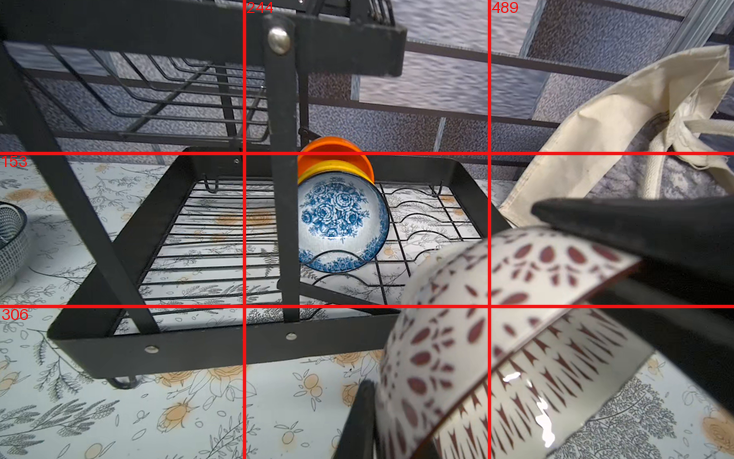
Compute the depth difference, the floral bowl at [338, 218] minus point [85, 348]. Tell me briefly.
Estimated 13.3 centimeters.

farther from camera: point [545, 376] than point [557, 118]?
No.

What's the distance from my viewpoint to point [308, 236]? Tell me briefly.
It's roughly 32.2 centimeters from the lens.

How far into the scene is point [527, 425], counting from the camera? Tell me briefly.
Somewhere near 11.8 centimeters.

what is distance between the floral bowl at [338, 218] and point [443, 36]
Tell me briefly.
I'd say 33.7 centimeters.

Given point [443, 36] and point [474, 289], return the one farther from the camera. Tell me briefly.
Point [443, 36] is more distant.

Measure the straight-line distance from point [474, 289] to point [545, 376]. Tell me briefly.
Straight line: 9.3 centimeters.

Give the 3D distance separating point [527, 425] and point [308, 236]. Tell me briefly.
Around 25.6 centimeters.

